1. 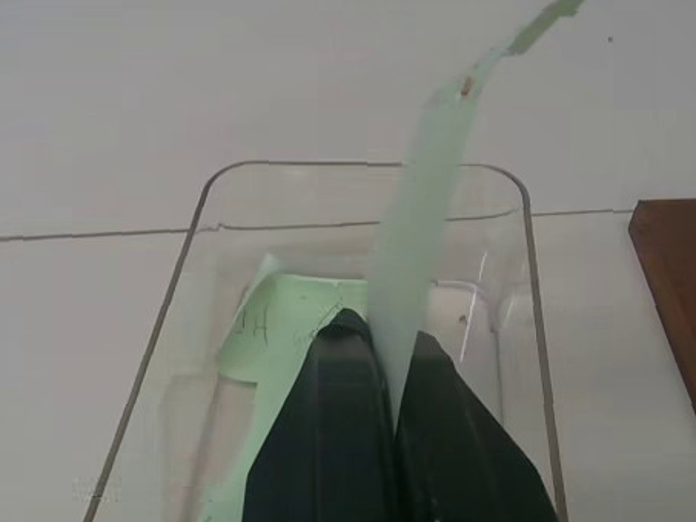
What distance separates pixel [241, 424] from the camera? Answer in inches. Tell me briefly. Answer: Roughly 7.5 in.
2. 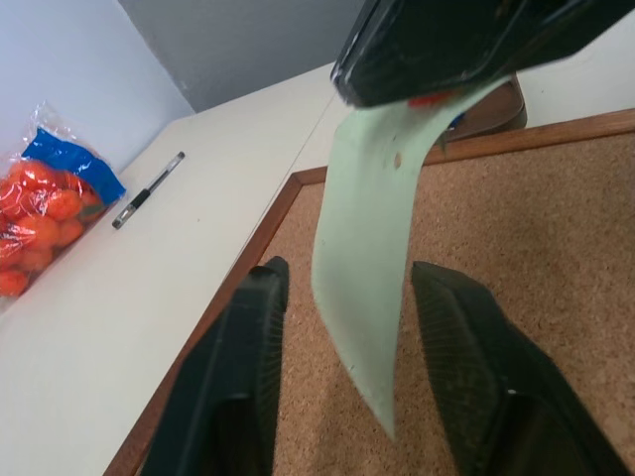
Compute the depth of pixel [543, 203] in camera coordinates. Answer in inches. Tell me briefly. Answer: 7.0 in from the camera.
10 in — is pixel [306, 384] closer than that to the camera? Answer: yes
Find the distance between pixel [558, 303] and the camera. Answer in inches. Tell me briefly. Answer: 5.5 in.
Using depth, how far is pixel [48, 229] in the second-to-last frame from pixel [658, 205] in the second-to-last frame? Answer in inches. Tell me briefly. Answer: I'd say 9.8 in.
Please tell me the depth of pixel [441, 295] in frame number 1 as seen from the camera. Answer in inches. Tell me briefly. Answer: I'd say 9.0 in.
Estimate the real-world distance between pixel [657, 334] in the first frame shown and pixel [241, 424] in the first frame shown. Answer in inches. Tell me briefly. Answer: It's about 5.7 in.
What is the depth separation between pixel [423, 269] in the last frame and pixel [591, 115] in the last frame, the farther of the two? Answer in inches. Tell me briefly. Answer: Pixel [591, 115] in the last frame is 4.6 in farther back.
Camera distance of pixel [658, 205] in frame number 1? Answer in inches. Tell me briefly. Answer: Depth: 9.4 in.
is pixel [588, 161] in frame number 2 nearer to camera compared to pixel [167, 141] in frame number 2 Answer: yes
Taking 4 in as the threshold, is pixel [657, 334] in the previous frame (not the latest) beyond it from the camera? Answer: yes
